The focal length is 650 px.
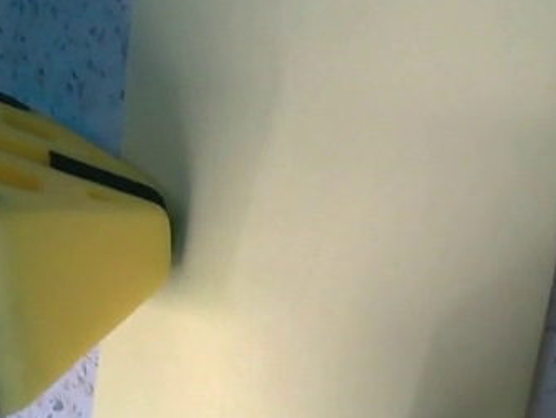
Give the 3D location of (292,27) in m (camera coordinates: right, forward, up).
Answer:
(0.003, 0.113, 0.030)

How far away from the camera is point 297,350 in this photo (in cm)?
10.9

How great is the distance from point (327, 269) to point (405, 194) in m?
0.02

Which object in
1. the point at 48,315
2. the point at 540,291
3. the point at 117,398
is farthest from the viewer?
the point at 117,398

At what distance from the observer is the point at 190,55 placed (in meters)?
0.13

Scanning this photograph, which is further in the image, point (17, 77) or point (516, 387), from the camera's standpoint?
point (17, 77)

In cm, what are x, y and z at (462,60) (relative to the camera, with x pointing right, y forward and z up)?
(2.6, 9.1, 2.1)

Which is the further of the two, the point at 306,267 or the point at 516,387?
the point at 306,267

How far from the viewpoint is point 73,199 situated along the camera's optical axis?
107mm

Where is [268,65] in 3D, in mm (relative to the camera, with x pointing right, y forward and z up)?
(-1, 117, 24)

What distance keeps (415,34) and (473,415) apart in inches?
2.21

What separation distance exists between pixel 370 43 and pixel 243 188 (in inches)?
1.36

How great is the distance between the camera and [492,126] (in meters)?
0.09

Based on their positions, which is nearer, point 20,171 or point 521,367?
point 521,367

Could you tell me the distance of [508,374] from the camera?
84 mm

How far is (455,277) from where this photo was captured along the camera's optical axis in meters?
0.09

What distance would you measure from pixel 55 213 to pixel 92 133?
0.184 feet

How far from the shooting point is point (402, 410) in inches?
3.73

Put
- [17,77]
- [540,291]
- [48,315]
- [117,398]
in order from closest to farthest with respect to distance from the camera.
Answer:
[540,291]
[48,315]
[117,398]
[17,77]

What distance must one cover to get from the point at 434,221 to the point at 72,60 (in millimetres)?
100

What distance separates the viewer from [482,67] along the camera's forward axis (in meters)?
0.09

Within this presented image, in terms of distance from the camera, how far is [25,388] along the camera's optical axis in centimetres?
10.2
